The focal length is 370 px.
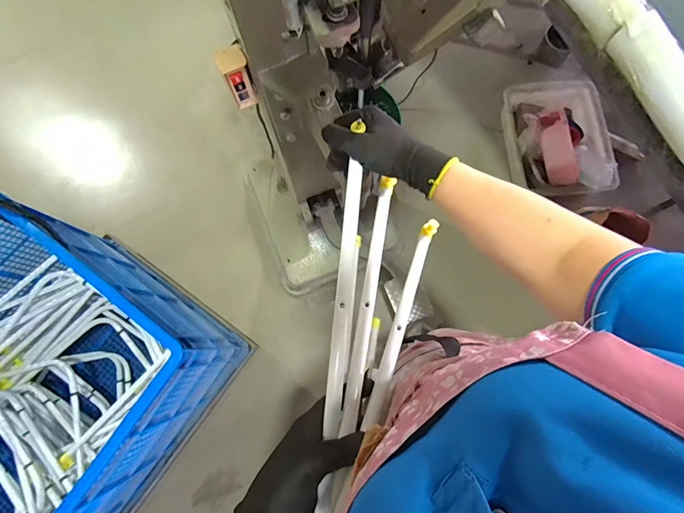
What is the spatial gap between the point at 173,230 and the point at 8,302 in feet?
1.878

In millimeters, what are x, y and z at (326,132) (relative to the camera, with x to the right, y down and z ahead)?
(-18, -141, 421)

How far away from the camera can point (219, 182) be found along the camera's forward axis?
1.578 metres

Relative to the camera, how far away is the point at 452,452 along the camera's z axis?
20.4 centimetres

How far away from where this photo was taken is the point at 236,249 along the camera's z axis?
4.812ft

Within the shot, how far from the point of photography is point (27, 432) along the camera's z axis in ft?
3.336

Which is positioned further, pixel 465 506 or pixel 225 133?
pixel 225 133

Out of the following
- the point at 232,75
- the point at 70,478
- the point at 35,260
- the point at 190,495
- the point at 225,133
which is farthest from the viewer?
the point at 225,133

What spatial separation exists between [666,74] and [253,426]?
58.86 inches

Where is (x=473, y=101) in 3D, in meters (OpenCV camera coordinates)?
(0.627, -0.738, 1.769)

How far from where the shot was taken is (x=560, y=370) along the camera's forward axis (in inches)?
8.23

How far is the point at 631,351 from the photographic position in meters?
0.199

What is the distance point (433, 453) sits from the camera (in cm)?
21.2

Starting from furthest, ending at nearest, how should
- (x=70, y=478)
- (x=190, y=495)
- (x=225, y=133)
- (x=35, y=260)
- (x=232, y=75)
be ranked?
(x=225, y=133)
(x=190, y=495)
(x=35, y=260)
(x=70, y=478)
(x=232, y=75)

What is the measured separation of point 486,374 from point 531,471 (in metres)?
0.059

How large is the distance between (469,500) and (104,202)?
6.097ft

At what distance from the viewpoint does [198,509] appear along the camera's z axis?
1327 millimetres

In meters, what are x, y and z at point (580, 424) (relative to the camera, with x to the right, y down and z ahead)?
(0.117, 0.082, 0.182)

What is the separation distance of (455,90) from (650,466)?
1.864 meters

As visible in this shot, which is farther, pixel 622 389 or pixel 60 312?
pixel 60 312

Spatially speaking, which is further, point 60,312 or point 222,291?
point 222,291

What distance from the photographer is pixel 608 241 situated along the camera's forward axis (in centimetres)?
31.5

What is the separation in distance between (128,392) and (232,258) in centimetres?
56.8
